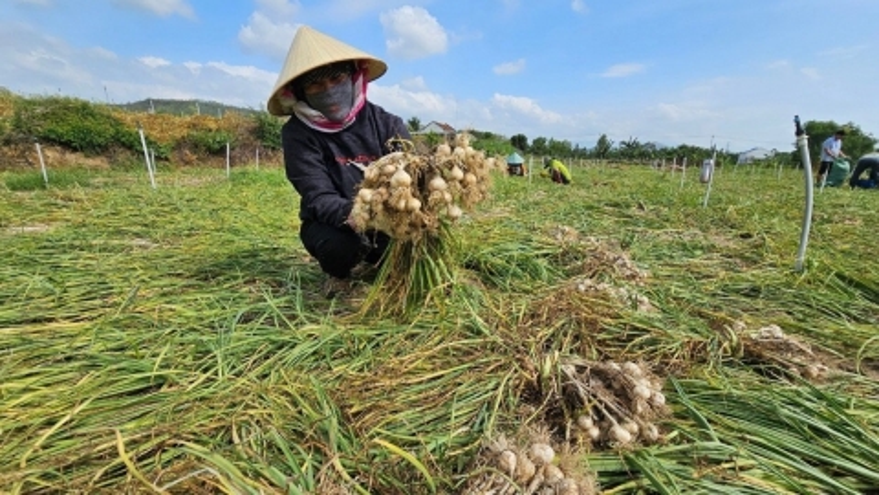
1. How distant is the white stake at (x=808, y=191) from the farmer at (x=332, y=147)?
2.0 meters.
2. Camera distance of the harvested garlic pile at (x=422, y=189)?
1.7 meters.
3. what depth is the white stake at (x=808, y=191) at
2.3 meters.
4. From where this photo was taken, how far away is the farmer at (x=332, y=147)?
2.2 meters.
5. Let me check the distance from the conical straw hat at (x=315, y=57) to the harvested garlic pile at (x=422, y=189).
0.7 meters.
